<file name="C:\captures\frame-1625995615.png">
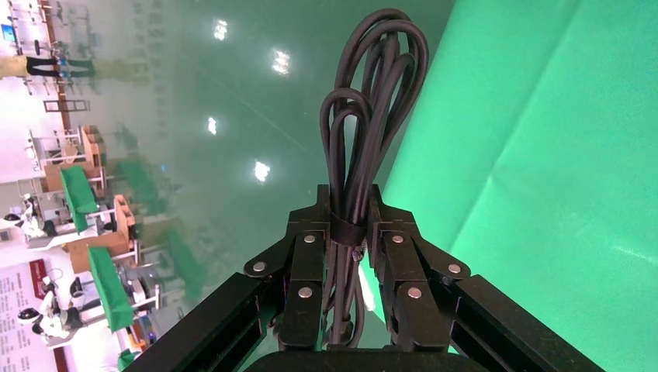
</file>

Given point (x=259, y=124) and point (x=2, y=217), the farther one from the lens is point (x=2, y=217).
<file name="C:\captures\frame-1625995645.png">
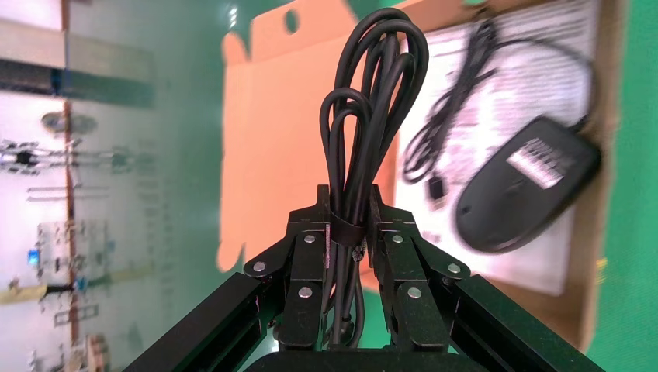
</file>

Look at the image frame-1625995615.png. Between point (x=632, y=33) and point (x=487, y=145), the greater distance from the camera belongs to point (x=487, y=145).
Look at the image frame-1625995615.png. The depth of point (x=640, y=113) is 10.5 inches.
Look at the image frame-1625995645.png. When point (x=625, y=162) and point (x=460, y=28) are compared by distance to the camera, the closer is point (x=625, y=162).
